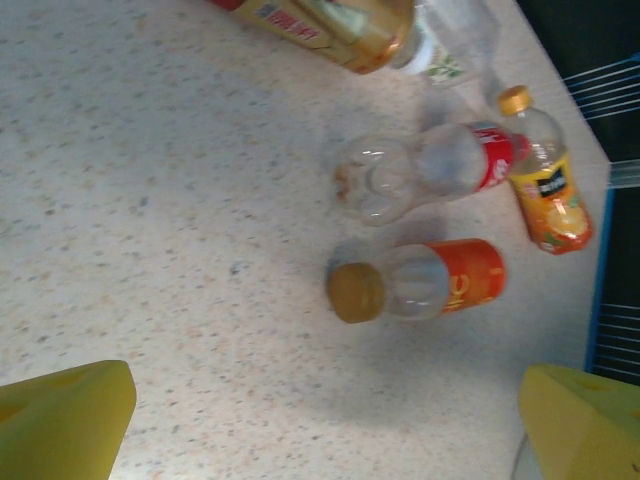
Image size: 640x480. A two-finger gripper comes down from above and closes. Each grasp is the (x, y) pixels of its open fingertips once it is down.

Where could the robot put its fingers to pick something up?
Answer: [[421, 114], [437, 217]]

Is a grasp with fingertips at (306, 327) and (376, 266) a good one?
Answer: Yes

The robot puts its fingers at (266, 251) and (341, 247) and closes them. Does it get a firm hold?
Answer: No

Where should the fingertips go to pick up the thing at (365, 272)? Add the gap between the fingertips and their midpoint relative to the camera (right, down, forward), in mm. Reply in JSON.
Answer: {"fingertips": [[334, 248], [343, 333]], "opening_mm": 59, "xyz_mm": [13, 35, 266]}

